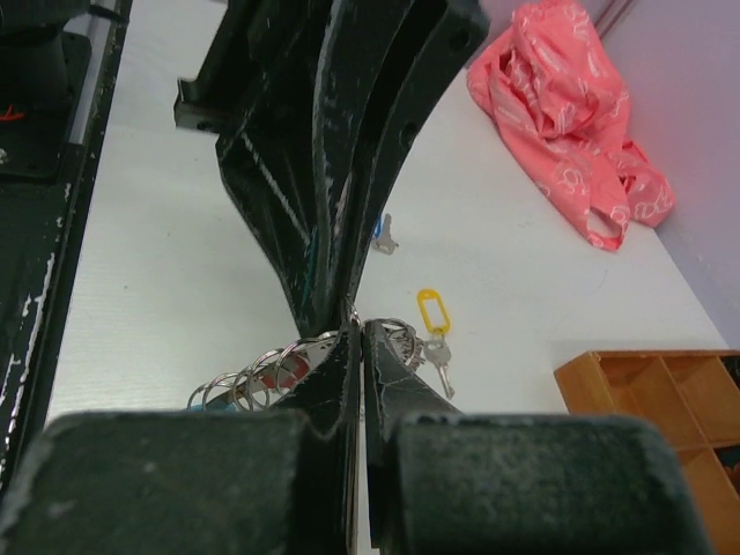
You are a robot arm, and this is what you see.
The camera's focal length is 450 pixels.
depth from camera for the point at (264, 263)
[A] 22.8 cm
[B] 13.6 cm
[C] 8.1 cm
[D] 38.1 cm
[D] 38.1 cm
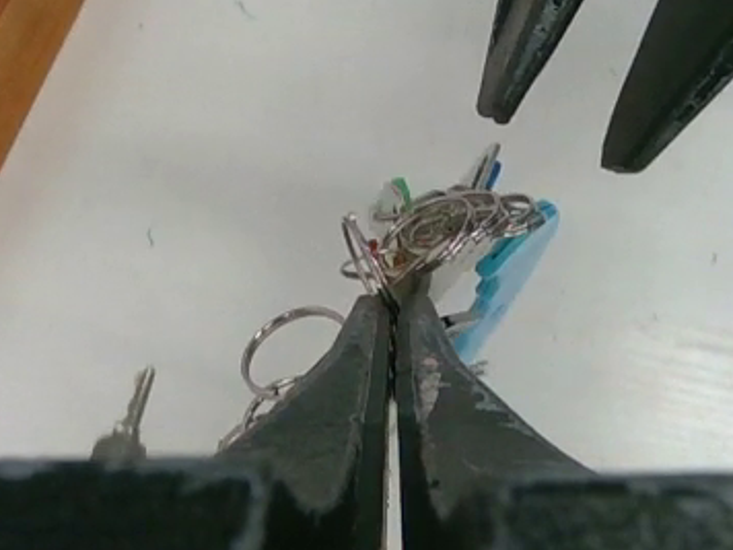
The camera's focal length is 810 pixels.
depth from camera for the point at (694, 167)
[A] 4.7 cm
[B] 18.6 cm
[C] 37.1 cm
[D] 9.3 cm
[C] 37.1 cm
